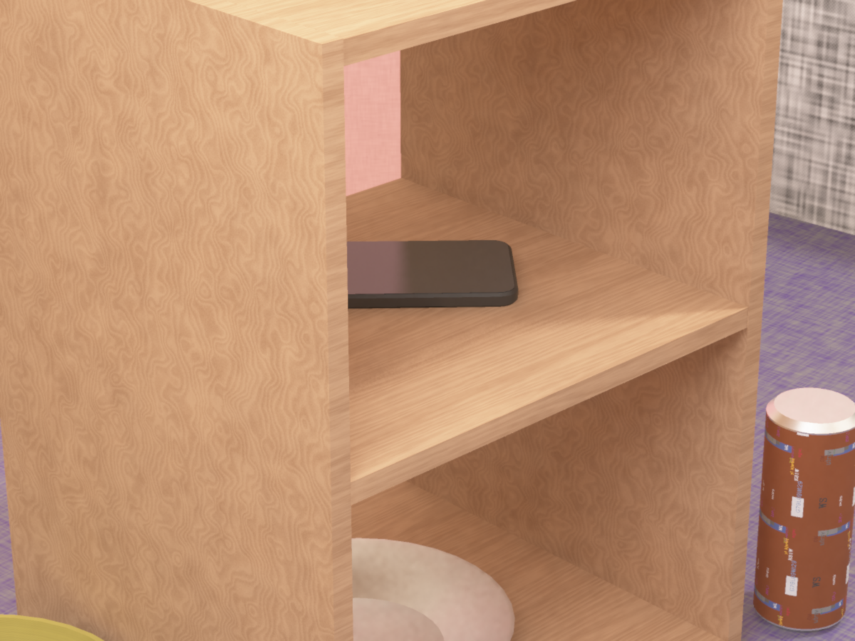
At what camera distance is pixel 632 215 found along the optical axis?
122.4cm

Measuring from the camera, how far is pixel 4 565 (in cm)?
136.5

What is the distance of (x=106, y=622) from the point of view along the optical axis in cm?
117.8

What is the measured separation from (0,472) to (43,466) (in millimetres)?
305

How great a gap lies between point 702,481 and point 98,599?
334mm

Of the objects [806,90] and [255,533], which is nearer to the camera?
[255,533]

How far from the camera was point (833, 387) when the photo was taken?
1589 mm

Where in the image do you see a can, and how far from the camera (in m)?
(806,510), 1.258 m

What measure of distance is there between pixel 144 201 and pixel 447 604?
35.5 centimetres

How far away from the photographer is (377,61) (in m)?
3.560

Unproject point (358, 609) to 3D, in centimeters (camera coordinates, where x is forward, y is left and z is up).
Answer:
(128.9, 3.9, -16.4)

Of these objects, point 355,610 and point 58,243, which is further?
point 355,610

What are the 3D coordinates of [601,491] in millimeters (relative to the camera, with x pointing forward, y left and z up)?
(1305, -100, -98)

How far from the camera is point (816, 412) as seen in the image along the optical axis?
125.2 centimetres

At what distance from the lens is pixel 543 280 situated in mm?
1214

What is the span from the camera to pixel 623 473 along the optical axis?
128.8 cm

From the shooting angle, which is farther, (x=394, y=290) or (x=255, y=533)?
(x=394, y=290)

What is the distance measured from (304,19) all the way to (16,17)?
0.632ft
